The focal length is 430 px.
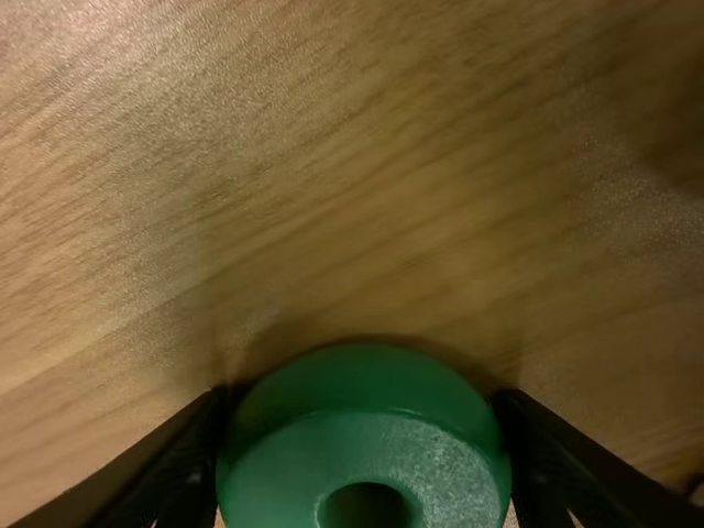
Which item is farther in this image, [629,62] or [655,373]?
[655,373]

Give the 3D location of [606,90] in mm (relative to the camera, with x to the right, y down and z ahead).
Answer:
(40, -27, 68)

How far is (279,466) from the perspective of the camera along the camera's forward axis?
73 millimetres

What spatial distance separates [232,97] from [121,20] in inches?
0.75

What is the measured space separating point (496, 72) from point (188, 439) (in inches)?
2.98

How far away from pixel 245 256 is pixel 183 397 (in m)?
0.037

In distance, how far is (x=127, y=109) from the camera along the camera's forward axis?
6.9 centimetres

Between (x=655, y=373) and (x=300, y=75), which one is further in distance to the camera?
(x=655, y=373)

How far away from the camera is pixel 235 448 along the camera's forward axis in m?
0.075

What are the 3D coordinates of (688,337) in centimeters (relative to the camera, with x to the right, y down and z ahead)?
(6.8, 1.5, 8.7)

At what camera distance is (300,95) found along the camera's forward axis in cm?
6.8

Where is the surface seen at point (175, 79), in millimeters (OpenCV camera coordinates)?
(-28, -29, 67)

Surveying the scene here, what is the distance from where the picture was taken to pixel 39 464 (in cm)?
10.1

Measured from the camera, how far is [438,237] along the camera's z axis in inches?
3.06

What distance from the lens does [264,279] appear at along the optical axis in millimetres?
81

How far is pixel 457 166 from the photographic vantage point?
72mm

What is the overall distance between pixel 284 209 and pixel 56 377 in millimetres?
63

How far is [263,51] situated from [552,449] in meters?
0.075

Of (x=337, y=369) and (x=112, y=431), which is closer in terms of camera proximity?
(x=337, y=369)

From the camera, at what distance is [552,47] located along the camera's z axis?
0.214 feet

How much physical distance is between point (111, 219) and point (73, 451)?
6.1 cm
